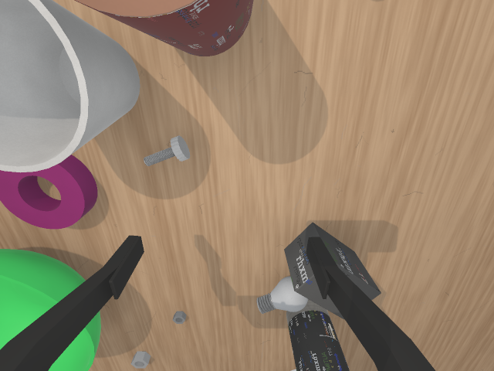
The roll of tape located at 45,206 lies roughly 16 cm from the fingertips.
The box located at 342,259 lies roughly 11 cm from the fingertips.
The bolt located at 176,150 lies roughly 8 cm from the fingertips.
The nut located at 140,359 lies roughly 26 cm from the fingertips.
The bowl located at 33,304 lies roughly 26 cm from the fingertips.
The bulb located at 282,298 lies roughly 12 cm from the fingertips.
